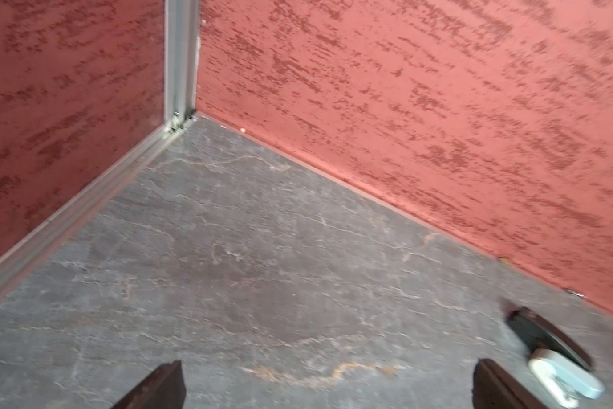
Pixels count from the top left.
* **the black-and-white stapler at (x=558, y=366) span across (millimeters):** 68
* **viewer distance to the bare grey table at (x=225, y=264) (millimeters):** 346
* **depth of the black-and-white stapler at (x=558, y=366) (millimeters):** 392
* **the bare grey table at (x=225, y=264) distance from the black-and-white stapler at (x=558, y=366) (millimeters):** 443
